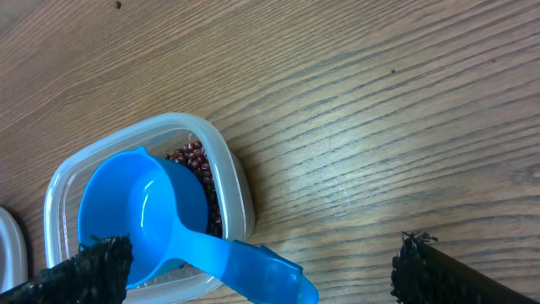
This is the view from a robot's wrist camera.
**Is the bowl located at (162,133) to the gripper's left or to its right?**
Left.

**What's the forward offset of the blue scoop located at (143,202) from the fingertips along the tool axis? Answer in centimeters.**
10.5cm.

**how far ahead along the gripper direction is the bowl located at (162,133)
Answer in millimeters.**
104mm.

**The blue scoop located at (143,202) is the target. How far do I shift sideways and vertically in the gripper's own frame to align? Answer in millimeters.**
97mm left, 54mm down.

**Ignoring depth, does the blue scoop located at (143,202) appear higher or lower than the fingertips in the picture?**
Higher.

